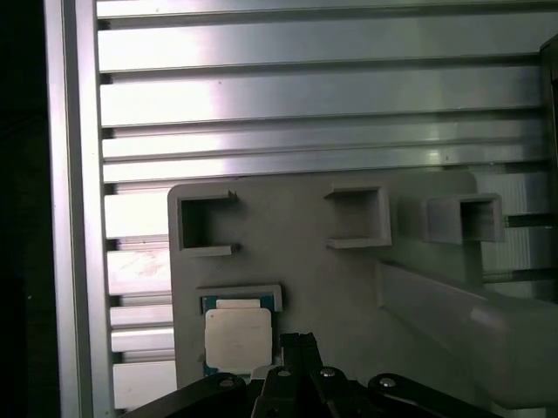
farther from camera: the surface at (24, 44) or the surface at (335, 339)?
surface at (24, 44)

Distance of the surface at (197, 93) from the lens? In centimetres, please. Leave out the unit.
24.8

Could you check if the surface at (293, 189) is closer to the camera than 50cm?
yes

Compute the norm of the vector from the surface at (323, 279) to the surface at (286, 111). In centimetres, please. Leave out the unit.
12.2

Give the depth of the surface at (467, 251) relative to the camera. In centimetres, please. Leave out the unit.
24.4

